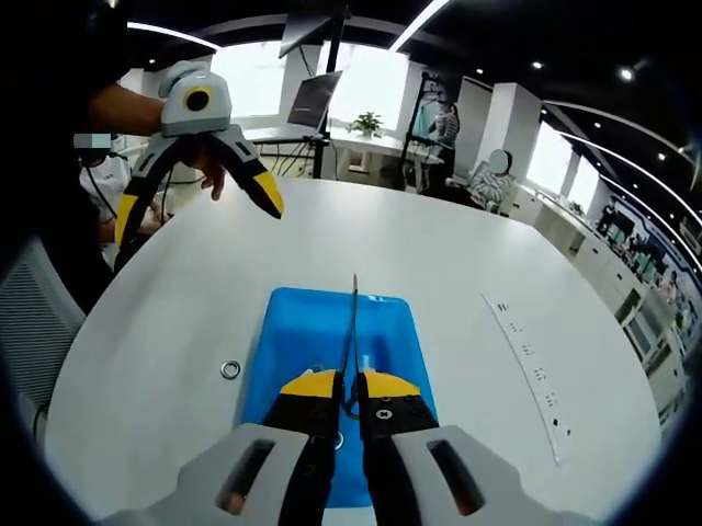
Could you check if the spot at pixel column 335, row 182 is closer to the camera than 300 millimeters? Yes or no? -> no
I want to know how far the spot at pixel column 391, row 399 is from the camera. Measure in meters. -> roughly 0.079 meters
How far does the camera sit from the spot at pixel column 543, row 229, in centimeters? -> roughly 217.2 centimeters
